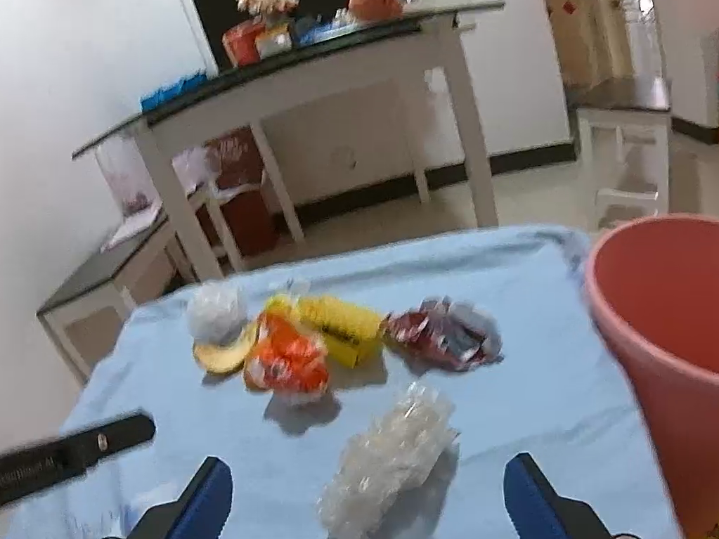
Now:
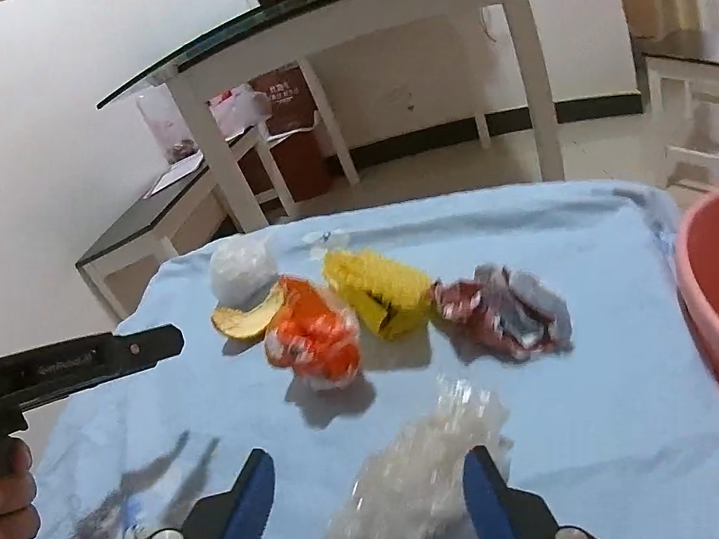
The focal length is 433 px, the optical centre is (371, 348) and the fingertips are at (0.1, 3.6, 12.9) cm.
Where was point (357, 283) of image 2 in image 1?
[319, 321]
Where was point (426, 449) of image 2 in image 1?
[394, 429]
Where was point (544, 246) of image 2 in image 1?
[478, 282]
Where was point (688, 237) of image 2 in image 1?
[595, 263]
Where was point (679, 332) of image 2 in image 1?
[592, 338]
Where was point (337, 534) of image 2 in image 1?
[329, 497]
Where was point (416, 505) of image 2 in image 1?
[390, 465]
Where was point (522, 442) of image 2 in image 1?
[467, 432]
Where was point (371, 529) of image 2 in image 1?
[357, 486]
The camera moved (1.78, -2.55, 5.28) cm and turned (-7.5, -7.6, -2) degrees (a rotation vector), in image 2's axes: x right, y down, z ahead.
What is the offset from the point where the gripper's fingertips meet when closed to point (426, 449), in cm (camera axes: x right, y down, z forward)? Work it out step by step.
Same point in image 1: (394, 429)
Lens distortion: small
With the camera's turn undone = (394, 429) rotated by (7.5, 7.6, 2) degrees = (450, 374)
Disparity in y = 374 − 449 = -75 px
Pixels from centre = 374 − 348 = 26 px
Depth = (focal length × move down − pixels from centre × move ahead) / disparity = (433 × (-2.55) − 26 × 5.28) / (-75) = (-1104.15 − 137.28) / (-75) = -1241.43 / (-75) = 16.6 cm
Right of the camera = (x − centre x) × depth / focal length = (426 − 371) × 16.6 / 433 = 2.1 cm
Down from the camera = (y − centre y) × depth / focal length = (449 − 348) × 16.6 / 433 = 3.9 cm
Offset = (right, down, depth) − fingertips = (2.1, 3.9, 16.6) − (0.1, 3.6, 12.9) = (2.0, 0.3, 3.7) cm
Between the fingers? no
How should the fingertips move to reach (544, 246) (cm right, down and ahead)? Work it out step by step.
Same point in image 1: (478, 282)
Lens distortion: too large to triangulate
Estimated depth ≈ 28.4 cm
Right of the camera ≈ 12.3 cm
Down from the camera ≈ -7.3 cm
Offset = (right, down, depth) − fingertips = (12.3, -7.3, 28.4) − (0.1, 3.6, 12.9) = (12.2, -10.9, 15.5) cm
Between the fingers? no
